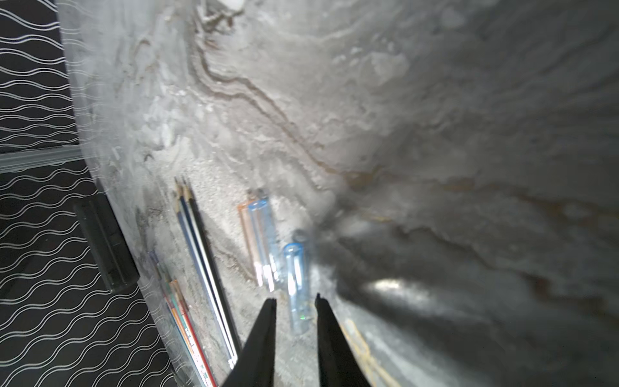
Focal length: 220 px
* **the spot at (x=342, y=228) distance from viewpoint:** 87 mm
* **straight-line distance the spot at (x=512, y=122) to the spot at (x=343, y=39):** 49 mm
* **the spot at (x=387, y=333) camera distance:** 87 mm
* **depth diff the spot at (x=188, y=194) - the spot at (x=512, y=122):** 131 mm
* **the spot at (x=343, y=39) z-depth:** 67 mm
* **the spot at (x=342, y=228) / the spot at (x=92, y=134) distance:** 570 mm
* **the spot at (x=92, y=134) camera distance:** 436 mm
